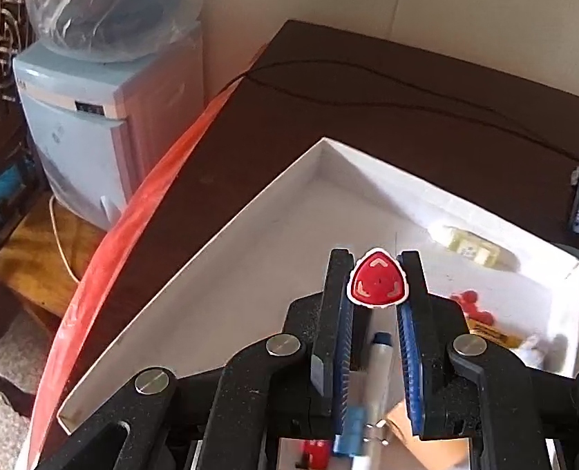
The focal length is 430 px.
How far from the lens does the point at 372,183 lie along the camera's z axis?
0.360 meters

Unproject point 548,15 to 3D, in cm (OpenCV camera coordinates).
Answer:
(39.1, -33.2, 50.2)

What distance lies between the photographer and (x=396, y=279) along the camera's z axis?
0.330ft

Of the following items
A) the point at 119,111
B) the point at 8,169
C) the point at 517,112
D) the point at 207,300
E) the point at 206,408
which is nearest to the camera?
the point at 206,408

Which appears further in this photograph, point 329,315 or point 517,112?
point 517,112

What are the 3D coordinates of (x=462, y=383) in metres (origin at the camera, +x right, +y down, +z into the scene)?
(0.032, 0.030, 0.074)

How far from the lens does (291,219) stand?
351 millimetres

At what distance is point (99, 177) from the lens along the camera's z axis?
64.7cm

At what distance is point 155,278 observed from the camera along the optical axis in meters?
0.310

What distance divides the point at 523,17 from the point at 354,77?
30.3 centimetres

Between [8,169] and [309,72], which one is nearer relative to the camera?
[309,72]

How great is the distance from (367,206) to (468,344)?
294mm

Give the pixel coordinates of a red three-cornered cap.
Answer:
(376, 281)

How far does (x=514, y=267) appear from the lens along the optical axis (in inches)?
12.87

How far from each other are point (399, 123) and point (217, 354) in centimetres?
32.7

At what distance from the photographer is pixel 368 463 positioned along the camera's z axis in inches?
8.71

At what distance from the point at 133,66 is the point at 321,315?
1.872 feet

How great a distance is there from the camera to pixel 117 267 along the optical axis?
320 millimetres
